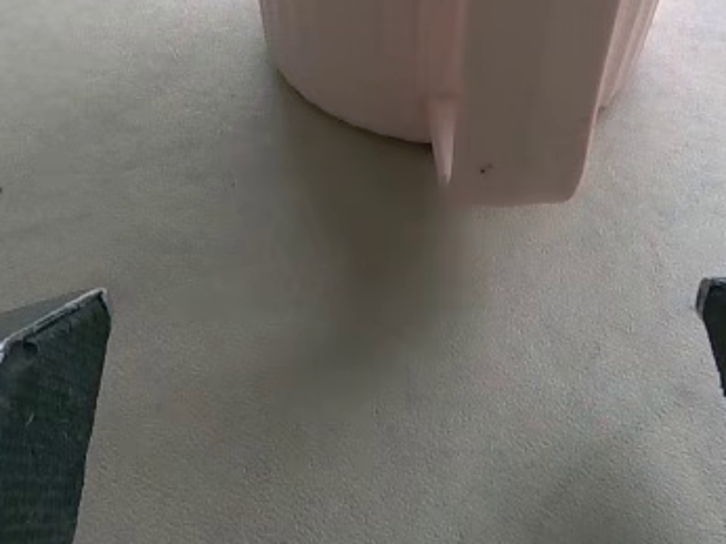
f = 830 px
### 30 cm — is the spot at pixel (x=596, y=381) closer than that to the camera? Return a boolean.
True

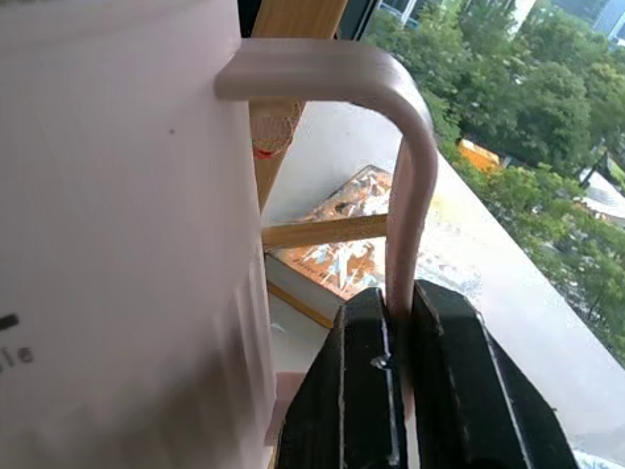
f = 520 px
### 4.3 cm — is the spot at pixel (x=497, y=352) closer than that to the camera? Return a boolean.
False

